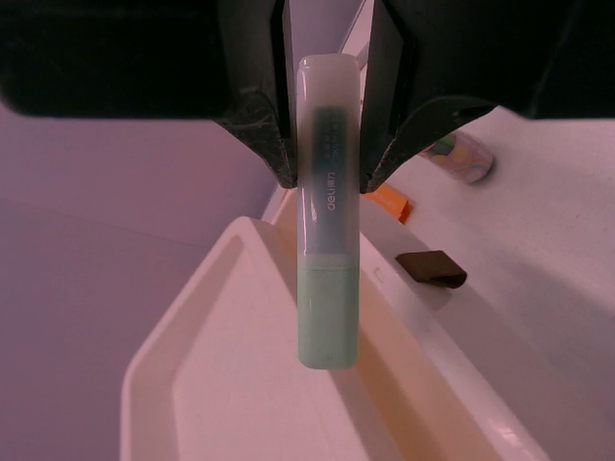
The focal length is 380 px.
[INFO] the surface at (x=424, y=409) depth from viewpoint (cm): 22.5
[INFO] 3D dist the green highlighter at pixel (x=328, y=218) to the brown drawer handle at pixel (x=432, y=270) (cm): 8.5
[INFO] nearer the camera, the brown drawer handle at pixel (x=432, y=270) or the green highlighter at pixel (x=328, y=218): green highlighter
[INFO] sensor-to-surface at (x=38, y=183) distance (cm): 69.1
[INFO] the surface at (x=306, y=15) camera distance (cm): 73.6
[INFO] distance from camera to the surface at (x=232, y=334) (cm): 27.7
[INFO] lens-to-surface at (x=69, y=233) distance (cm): 68.4
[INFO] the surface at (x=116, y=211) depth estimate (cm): 77.0
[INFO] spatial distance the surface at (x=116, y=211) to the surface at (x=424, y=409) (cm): 72.3
